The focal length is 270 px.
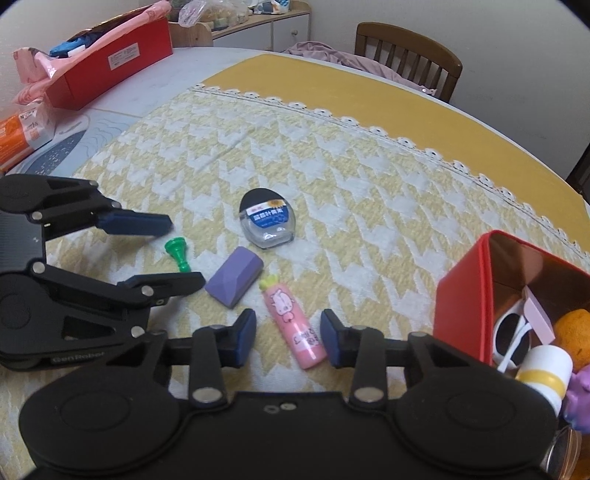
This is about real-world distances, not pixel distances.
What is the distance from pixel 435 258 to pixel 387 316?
0.07m

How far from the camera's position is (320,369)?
15.3 cm

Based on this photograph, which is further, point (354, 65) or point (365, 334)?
point (354, 65)

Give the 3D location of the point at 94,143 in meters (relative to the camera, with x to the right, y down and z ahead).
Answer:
(-0.272, -0.152, 0.293)

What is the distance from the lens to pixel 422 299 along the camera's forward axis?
178mm

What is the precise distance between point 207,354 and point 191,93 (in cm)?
39.5

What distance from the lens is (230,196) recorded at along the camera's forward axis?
0.743 feet

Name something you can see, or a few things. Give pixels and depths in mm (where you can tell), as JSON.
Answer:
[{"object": "orange packet", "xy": [22, 134]}, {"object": "long red box", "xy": [110, 62], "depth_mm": 371}, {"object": "orange ball", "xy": [575, 332]}, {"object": "pink tube", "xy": [292, 327], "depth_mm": 152}, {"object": "red tin", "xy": [462, 306], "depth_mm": 134}]

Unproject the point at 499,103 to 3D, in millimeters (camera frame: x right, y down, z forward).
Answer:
(810, -572, 703)

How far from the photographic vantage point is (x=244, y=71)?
15.09 inches

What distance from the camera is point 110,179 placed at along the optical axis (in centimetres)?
24.3

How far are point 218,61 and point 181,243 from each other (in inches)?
17.54

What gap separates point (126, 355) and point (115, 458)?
0.05m

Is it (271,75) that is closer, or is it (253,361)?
(253,361)

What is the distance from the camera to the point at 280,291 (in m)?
0.16

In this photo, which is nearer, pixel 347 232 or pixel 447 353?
pixel 447 353

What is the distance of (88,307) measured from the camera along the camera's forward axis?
0.10 m

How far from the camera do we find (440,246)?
203mm
